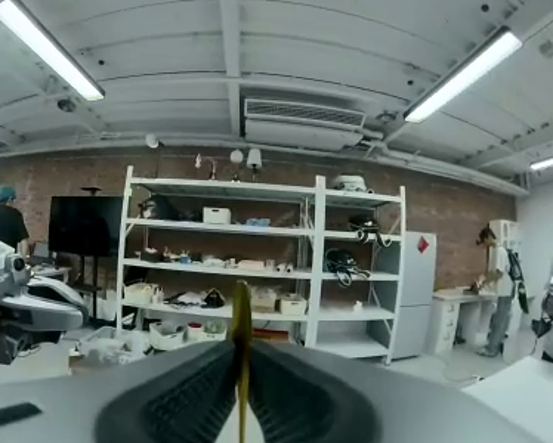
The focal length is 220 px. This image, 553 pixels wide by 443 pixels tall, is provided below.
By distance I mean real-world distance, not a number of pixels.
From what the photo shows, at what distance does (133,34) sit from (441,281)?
4.67m

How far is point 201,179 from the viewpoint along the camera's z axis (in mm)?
2652

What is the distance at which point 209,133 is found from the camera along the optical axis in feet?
8.55

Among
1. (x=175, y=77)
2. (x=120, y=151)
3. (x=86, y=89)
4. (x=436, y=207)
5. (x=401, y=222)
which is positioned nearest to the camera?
(x=86, y=89)

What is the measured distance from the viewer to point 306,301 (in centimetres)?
207.0

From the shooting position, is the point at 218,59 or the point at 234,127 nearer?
the point at 218,59

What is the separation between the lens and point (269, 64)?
176.9 cm

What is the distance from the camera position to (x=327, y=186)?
2.88m

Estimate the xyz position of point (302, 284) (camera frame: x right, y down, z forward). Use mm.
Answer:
(318, 748, 2620)

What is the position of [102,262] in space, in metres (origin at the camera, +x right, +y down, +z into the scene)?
(-2.247, 0.524, 2.352)

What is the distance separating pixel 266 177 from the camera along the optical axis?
2.77 m

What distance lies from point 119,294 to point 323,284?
232.9 cm

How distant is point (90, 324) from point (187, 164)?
7.989 feet

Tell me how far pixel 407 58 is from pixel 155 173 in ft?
9.52

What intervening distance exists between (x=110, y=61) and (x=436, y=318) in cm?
453.7

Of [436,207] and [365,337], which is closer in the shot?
[365,337]

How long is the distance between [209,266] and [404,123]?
2.59 meters

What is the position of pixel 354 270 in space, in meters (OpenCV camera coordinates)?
(0.772, 0.481, 2.151)

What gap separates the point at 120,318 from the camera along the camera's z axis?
5.876 feet

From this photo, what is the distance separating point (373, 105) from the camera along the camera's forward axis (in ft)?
7.50

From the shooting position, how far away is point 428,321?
2.32 metres

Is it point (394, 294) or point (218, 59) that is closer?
point (218, 59)

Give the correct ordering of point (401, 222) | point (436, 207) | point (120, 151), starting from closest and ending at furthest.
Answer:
point (401, 222) → point (120, 151) → point (436, 207)
